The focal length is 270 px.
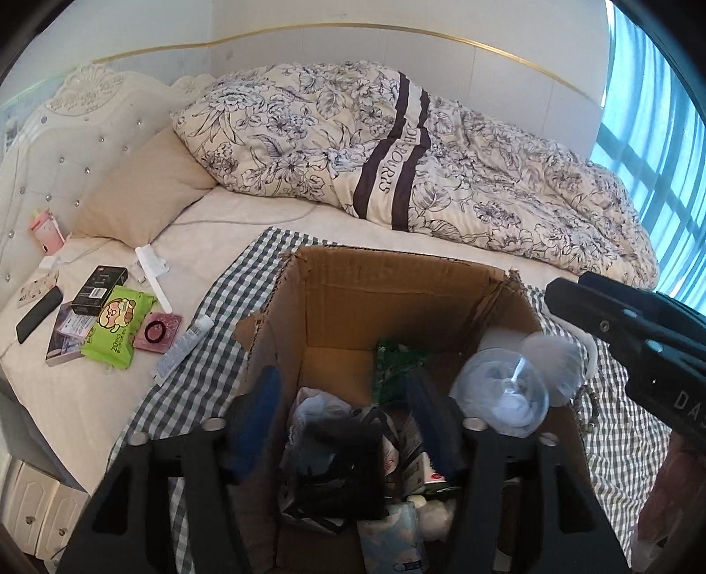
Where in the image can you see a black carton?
[99,283]

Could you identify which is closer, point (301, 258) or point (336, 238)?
point (301, 258)

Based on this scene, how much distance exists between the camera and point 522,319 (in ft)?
0.691

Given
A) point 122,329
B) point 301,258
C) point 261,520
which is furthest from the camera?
point 122,329

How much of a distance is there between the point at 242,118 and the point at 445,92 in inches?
35.27

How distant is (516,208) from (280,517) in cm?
70.5

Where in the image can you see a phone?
(40, 314)

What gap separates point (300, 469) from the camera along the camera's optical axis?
17.7 centimetres

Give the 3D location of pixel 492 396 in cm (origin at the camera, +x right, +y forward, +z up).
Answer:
(7.2, 11.0, -4.4)

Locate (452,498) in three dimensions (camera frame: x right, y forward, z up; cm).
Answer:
(10.0, 18.4, -17.7)

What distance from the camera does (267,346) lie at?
17.9 cm

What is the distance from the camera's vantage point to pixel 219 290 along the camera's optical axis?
376 mm

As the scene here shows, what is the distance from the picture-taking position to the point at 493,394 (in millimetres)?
111

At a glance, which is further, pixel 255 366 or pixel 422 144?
pixel 422 144

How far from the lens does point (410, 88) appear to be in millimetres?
659

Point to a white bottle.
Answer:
(547, 362)

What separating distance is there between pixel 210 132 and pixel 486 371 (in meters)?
0.771

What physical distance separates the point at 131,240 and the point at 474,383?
62.6 cm

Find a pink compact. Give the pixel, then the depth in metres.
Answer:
(157, 331), 0.328 metres

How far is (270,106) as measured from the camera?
57.9 centimetres

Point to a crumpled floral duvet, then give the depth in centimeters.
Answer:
[419,155], 64.5 centimeters

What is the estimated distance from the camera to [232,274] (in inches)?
15.86

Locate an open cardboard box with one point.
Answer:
[397,287]
